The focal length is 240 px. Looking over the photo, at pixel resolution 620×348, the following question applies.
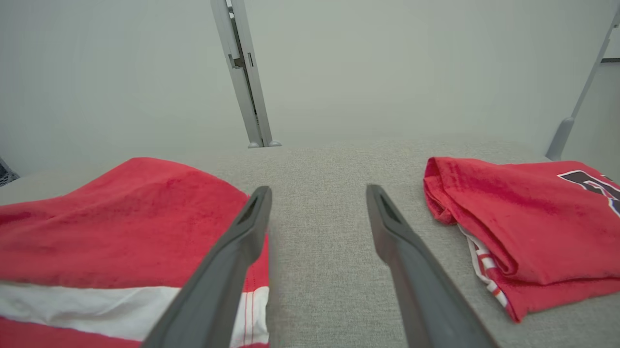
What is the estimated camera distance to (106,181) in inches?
9.52

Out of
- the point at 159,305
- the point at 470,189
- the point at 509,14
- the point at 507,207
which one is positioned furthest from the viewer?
the point at 509,14

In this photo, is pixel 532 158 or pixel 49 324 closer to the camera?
pixel 49 324

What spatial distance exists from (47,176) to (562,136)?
1393mm

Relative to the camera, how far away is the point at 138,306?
16.9cm

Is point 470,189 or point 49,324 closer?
point 49,324

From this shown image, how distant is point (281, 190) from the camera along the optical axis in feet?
1.043

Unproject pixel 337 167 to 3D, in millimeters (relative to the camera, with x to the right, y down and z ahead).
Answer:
(43, -9, 355)

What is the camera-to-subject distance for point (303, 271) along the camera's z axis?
0.708ft

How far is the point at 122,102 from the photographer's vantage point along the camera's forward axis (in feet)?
2.402

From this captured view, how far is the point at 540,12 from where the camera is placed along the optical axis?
1.866 feet

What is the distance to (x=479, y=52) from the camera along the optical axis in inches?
24.62

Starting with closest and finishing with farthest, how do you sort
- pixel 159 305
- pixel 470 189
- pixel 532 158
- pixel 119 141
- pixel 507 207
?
pixel 159 305 < pixel 507 207 < pixel 470 189 < pixel 532 158 < pixel 119 141

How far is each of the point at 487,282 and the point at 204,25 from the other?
758 mm

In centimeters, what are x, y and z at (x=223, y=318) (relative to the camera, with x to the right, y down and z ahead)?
(-2.2, 3.8, 6.1)

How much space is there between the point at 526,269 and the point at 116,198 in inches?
13.04

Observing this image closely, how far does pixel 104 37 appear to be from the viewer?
0.633m

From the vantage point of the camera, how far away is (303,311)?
188 millimetres

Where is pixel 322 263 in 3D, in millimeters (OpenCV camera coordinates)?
(13, 83, 221)

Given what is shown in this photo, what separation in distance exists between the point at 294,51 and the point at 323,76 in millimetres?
101

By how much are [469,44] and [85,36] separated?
1044 mm

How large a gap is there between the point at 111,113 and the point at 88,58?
6.51 inches

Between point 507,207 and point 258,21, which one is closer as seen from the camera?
point 507,207
